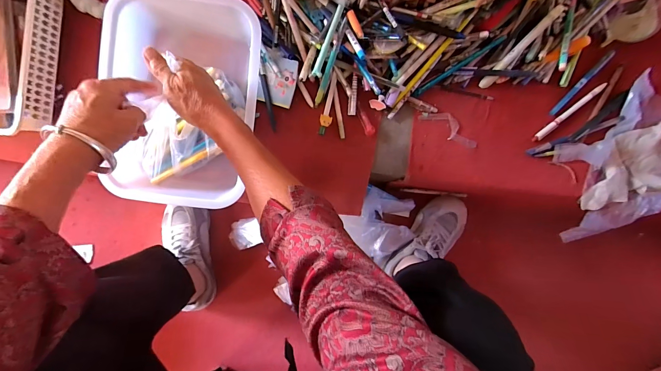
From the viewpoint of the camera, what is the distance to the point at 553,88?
0.49 metres

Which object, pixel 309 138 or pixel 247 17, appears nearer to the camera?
pixel 247 17

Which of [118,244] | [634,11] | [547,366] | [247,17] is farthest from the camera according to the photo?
[547,366]

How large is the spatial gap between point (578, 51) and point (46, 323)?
2.336 feet

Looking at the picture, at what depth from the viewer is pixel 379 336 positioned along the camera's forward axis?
0.733ft

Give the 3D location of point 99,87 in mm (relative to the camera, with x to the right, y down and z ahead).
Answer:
(-226, -96, 297)

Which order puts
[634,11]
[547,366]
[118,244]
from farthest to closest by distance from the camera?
[547,366] > [118,244] > [634,11]

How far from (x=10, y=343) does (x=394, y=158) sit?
1.519ft

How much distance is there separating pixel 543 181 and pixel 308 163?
0.39m

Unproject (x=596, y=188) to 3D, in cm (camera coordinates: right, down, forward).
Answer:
(42.4, 0.5, 48.4)

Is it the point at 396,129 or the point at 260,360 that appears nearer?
the point at 396,129

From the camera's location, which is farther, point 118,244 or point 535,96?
point 118,244

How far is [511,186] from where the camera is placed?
514 millimetres

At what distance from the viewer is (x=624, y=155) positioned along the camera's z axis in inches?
19.03

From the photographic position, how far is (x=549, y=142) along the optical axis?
485mm

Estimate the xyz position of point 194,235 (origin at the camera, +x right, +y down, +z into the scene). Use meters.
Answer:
(-0.277, 0.102, 0.620)

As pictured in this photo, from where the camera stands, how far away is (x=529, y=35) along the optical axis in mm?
442

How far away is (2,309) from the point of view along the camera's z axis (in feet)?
0.67

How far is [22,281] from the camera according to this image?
0.22 metres

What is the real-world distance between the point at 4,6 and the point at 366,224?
2.100ft

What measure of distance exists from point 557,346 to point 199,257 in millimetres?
1032

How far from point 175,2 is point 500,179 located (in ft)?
1.86

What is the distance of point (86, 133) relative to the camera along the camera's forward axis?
274mm
